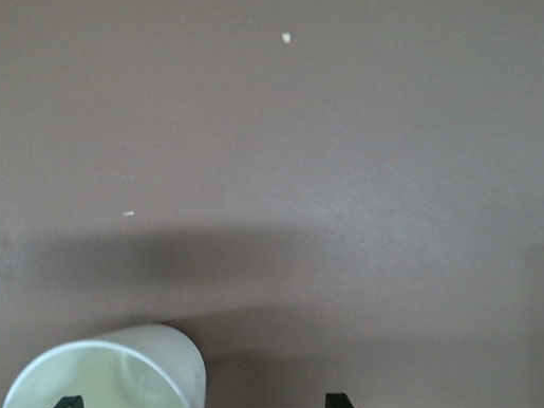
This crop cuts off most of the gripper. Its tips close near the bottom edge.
How far is the cup displaced sideways from the gripper fingers? (Unit: mm) A rough figure will do.

left by 41mm

